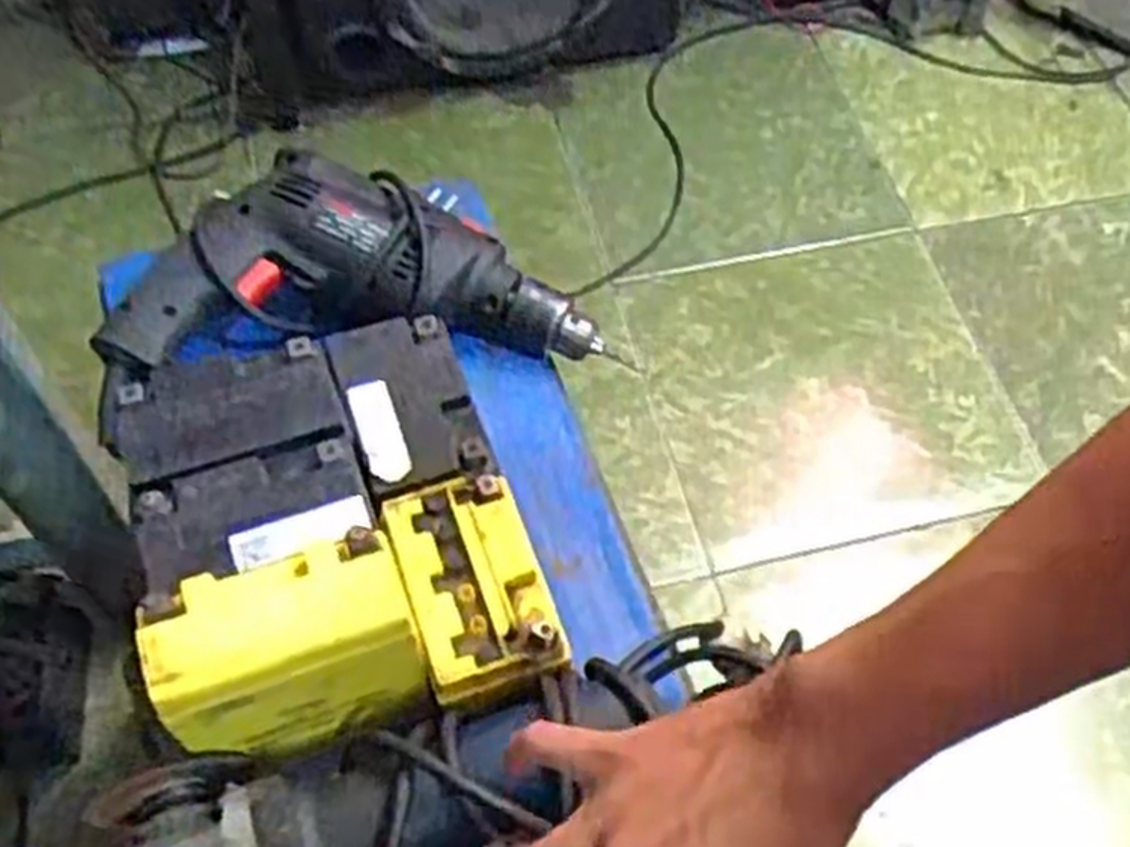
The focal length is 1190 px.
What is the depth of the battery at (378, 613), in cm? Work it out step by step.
Endpoints: (147, 697), (539, 567)
True size ≈ 20.3 cm
Size in pixels = √((539 - 147)² + (697 - 567)²) = 413 px
Distance = focal length × true size / size in pixels = 1190 × 20.3 / 413 = 58.5 cm
